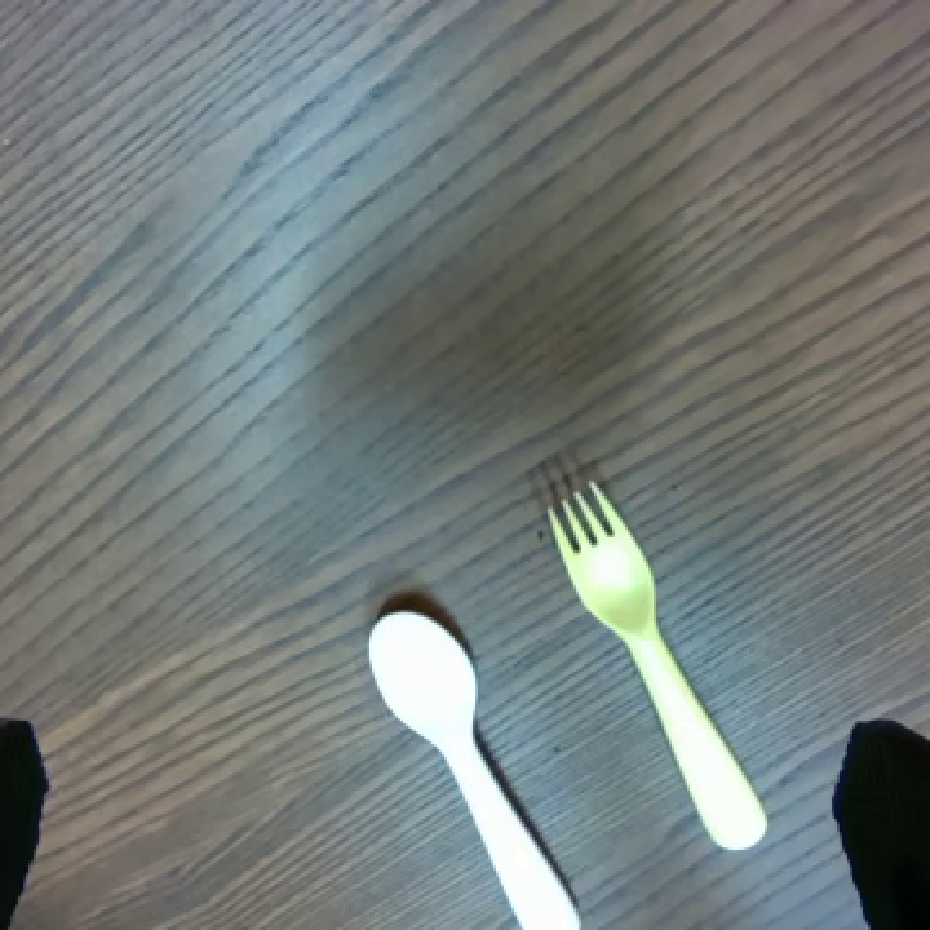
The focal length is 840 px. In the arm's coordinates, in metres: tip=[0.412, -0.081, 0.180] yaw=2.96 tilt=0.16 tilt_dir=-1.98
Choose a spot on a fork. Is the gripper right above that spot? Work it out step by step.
Fork: at (608, 569)
Going straight down, the gripper lands at: (410, 415)
Offset right in the image ≈ 0.066 m
Offset up in the image ≈ -0.051 m
Image right, in the arm's axes = (cos(yaw), sin(yaw)) = (cos(2.96), sin(2.96)) = (-0.984, 0.181)
Image up, in the arm's axes = (-sin(yaw), cos(yaw)) = (-0.181, -0.984)
Move = offset right × image right + offset up × image up = 0.066 × (-0.984, 0.181) + (-0.051) × (-0.181, -0.984) = (-0.056, 0.062) m
Target = tip + move = (0.412, -0.081) + (-0.056, 0.062) = (0.356, -0.019) m
Distance to move = √((-0.056)² + 0.062²) = 0.084 m
Lined up (within 0.02 m)? 0.084 ≥ 0.02, so no
